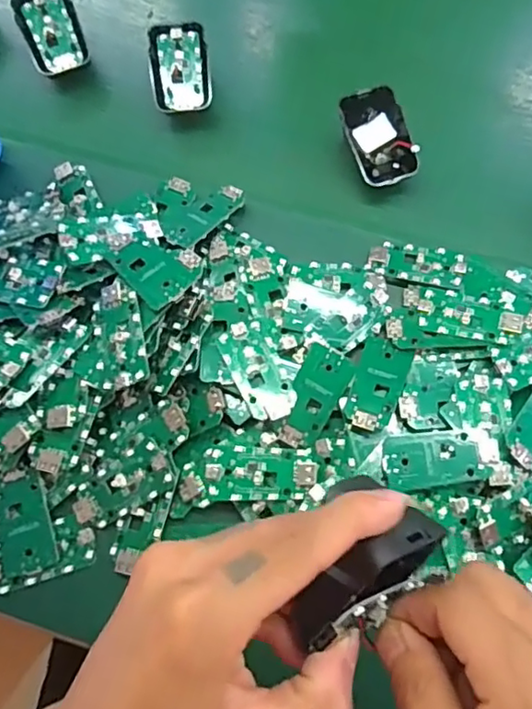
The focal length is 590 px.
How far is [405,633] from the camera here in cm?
22.6

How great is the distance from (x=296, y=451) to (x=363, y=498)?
0.477 feet

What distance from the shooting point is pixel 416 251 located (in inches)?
15.54

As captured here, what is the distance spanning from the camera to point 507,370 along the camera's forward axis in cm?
34.9

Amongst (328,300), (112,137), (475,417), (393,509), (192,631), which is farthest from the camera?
(112,137)

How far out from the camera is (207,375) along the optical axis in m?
0.36

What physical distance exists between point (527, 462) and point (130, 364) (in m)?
0.24

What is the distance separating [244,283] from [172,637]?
240 mm

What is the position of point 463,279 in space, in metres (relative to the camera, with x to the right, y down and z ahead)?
(0.132, -0.051, 0.379)

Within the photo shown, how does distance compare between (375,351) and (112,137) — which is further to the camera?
(112,137)

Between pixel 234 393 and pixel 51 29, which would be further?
pixel 51 29

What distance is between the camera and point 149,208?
41.7cm

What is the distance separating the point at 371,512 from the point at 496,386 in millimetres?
176

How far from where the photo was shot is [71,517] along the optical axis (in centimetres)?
37.4

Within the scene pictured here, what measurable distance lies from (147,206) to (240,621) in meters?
0.30

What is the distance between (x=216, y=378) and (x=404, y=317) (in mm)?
126

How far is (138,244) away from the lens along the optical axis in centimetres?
38.3

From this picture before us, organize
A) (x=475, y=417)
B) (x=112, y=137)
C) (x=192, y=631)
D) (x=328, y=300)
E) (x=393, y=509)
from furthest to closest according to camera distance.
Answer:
(x=112, y=137), (x=328, y=300), (x=475, y=417), (x=393, y=509), (x=192, y=631)

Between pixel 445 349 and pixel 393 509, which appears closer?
pixel 393 509

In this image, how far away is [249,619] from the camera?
0.19m

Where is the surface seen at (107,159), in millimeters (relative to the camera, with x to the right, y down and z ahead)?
(-120, -150, 456)

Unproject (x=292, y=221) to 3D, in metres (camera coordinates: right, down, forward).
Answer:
(0.020, -0.100, 0.434)

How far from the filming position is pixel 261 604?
0.629ft
